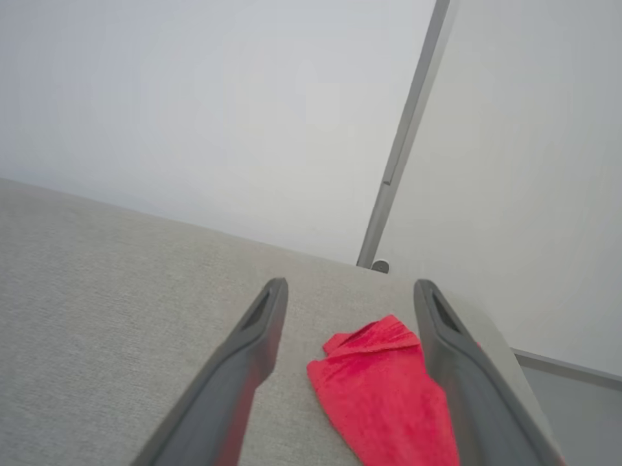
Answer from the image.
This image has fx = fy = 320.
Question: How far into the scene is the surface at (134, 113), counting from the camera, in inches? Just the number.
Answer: 24.0

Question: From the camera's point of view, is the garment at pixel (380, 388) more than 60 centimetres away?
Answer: No

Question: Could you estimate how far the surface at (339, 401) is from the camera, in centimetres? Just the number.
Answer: 26.4

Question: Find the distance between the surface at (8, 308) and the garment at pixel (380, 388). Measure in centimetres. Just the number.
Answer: 33.5

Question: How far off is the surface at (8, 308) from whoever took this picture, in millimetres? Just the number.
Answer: 297

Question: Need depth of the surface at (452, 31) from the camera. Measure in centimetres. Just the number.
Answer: 48.5

